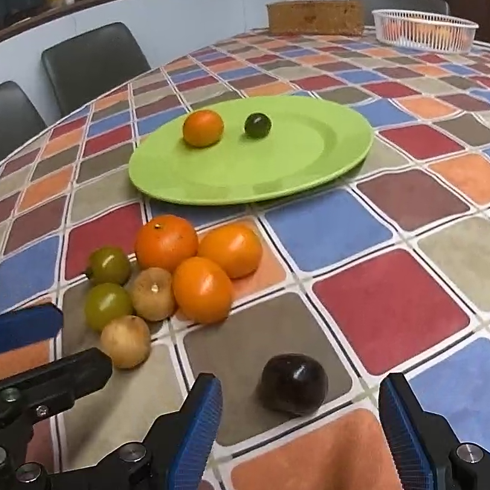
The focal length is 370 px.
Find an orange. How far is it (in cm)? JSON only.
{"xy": [202, 287], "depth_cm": 18.1}
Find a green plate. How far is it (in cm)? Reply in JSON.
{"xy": [316, 141], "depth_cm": 32.9}
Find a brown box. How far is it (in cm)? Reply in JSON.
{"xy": [316, 18], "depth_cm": 81.0}
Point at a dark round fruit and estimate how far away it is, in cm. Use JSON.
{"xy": [259, 124], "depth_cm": 33.1}
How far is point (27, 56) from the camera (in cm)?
73.7
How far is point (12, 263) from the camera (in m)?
0.248
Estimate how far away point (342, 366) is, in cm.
17.4
